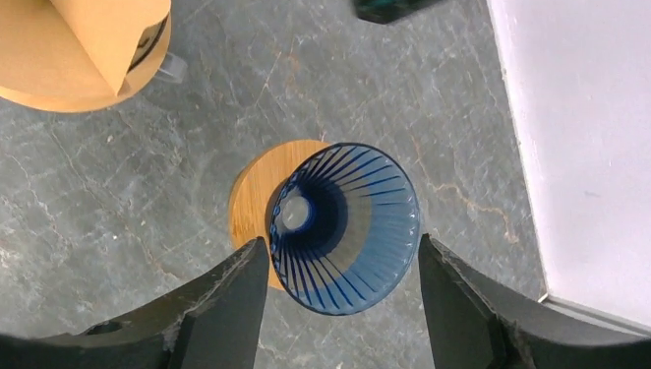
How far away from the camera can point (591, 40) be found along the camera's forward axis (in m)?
0.486

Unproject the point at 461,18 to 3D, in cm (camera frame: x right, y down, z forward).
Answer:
(17.0, -20.7, 52.7)

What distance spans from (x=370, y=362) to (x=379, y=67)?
0.343m

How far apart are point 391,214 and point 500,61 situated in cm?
40.9

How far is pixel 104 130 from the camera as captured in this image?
1.141 feet

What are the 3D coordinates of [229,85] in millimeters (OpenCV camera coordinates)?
(-86, -90, 394)

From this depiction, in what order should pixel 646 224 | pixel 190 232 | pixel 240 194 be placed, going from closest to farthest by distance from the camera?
pixel 240 194 → pixel 190 232 → pixel 646 224

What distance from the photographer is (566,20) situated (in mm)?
501

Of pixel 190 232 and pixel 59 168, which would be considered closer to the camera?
pixel 59 168

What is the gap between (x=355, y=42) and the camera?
454 millimetres

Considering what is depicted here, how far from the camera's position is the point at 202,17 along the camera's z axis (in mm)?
377

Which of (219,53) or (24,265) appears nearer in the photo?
(24,265)

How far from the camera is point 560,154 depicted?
1.894 feet

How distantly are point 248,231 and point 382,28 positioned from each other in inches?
12.20

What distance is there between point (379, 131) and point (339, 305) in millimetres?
278

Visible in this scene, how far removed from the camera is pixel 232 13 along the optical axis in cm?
39.0

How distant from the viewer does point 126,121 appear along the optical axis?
0.355m

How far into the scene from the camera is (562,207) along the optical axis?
1.997ft

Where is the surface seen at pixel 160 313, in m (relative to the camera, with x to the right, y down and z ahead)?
(-0.032, 0.025, 0.083)

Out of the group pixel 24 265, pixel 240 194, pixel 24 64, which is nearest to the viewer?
pixel 24 64

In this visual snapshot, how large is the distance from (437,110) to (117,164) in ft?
1.167

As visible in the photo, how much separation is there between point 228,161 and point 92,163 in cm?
10.9

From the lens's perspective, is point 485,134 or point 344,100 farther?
point 485,134
